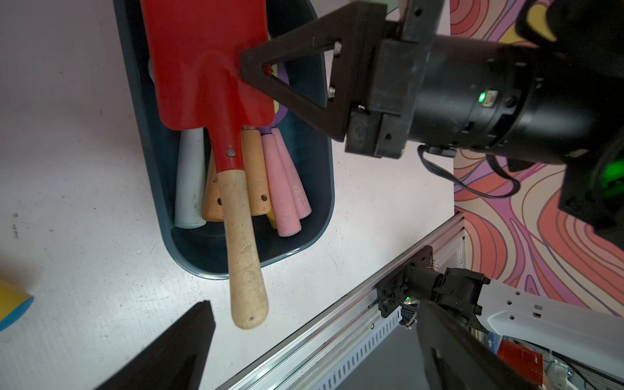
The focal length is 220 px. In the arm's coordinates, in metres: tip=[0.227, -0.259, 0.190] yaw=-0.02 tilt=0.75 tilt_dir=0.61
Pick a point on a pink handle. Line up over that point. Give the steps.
Pink handle: at (282, 202)
Where the gripper would land: (266, 276)
Gap right in the picture ≈ 0.052 m
Gap up in the picture ≈ 0.034 m
Picture right, in the arm's axes = (cos(yaw), sin(yaw)) = (cos(-0.02), sin(-0.02)) = (1.000, -0.020)
Picture up, in the arm's axes = (-sin(yaw), cos(yaw)) = (0.020, 1.000)
Move = gap right · picture right + gap up · picture up = 0.052 · (1.000, -0.020) + 0.034 · (0.020, 1.000) = (0.053, 0.033) m
Goal = tip + move = (0.227, -0.259) + (0.053, 0.033) = (0.280, -0.226) m
Distance to move = √(0.053² + 0.033²) = 0.062 m
Already lined up (within 0.02 m)? 0.062 ≥ 0.02, so no
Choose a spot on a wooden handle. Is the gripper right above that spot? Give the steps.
Wooden handle: at (248, 293)
Where the gripper would land: (266, 276)
Gap right in the picture ≈ -0.012 m
Gap up in the picture ≈ -0.006 m
Picture right, in the arm's axes = (cos(yaw), sin(yaw)) = (cos(-0.02), sin(-0.02)) = (1.000, -0.020)
Picture up, in the arm's axes = (-sin(yaw), cos(yaw)) = (0.020, 1.000)
Move = gap right · picture right + gap up · picture up = -0.012 · (1.000, -0.020) + (-0.006) · (0.020, 1.000) = (-0.012, -0.006) m
Goal = tip + move = (0.227, -0.259) + (-0.012, -0.006) = (0.215, -0.265) m
Distance to move = √((-0.012)² + (-0.006)²) = 0.013 m
Lined up (within 0.02 m)? 0.013 < 0.02, so yes
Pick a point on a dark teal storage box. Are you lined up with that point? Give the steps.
Dark teal storage box: at (185, 247)
Where the gripper would land: (266, 276)
Gap right in the picture ≈ -0.034 m
Gap up in the picture ≈ 0.004 m
Picture right, in the arm's axes = (cos(yaw), sin(yaw)) = (cos(-0.02), sin(-0.02)) = (1.000, -0.020)
Picture up, in the arm's axes = (-sin(yaw), cos(yaw)) = (0.020, 1.000)
Move = gap right · picture right + gap up · picture up = -0.034 · (1.000, -0.020) + 0.004 · (0.020, 1.000) = (-0.034, 0.005) m
Goal = tip + move = (0.227, -0.259) + (-0.034, 0.005) = (0.193, -0.254) m
Distance to move = √((-0.034)² + 0.005²) = 0.034 m
Lined up (within 0.02 m)? 0.034 ≥ 0.02, so no
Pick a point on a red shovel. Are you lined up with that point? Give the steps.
Red shovel: at (200, 33)
Where the gripper would land: (266, 276)
Gap right in the picture ≈ -0.029 m
Gap up in the picture ≈ 0.136 m
Picture right, in the arm's axes = (cos(yaw), sin(yaw)) = (cos(-0.02), sin(-0.02)) = (1.000, -0.020)
Picture up, in the arm's axes = (-sin(yaw), cos(yaw)) = (0.020, 1.000)
Move = gap right · picture right + gap up · picture up = -0.029 · (1.000, -0.020) + 0.136 · (0.020, 1.000) = (-0.026, 0.137) m
Goal = tip + move = (0.227, -0.259) + (-0.026, 0.137) = (0.201, -0.122) m
Distance to move = √((-0.026)² + 0.137²) = 0.139 m
Lined up (within 0.02 m)? 0.139 ≥ 0.02, so no
